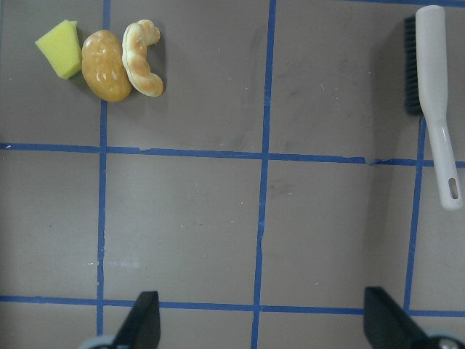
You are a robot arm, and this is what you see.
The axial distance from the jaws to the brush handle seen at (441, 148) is 11.7 inches.
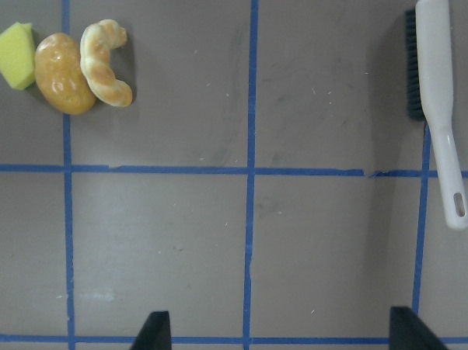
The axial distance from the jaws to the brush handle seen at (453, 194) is 10.1 inches.
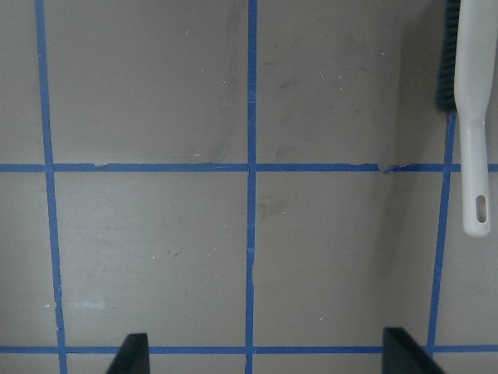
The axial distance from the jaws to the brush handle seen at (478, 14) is 9.9 inches.
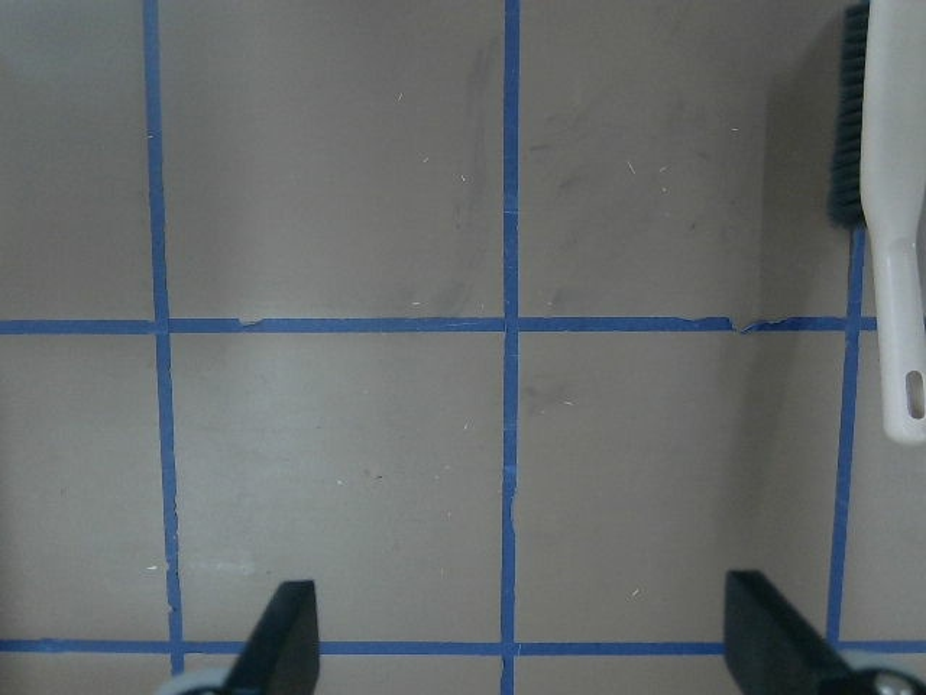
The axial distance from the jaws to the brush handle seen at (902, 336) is 9.4 inches.
